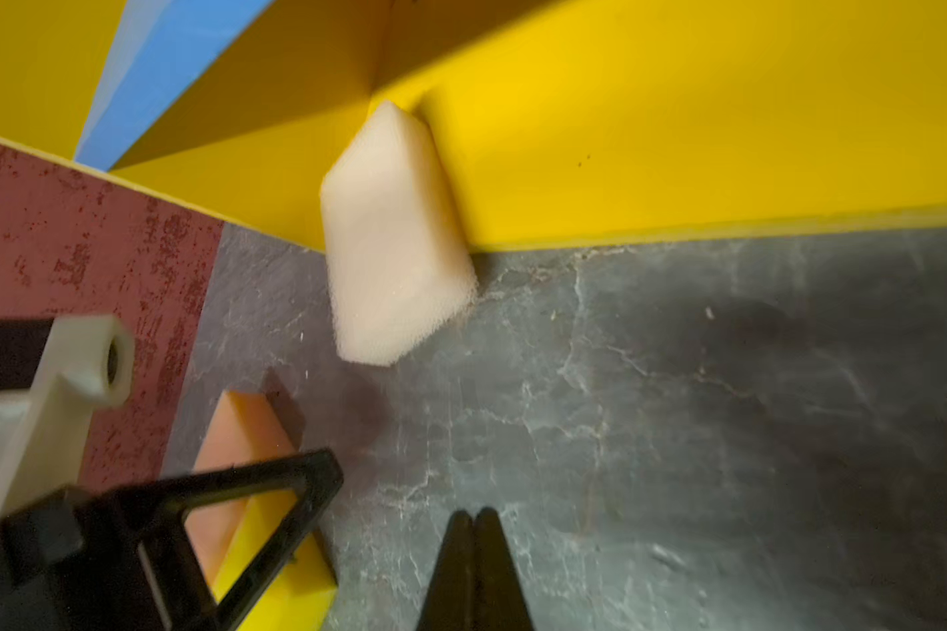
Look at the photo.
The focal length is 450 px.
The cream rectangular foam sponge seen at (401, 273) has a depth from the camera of 19.3 cm.
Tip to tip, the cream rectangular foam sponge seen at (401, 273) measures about 11.7 cm.
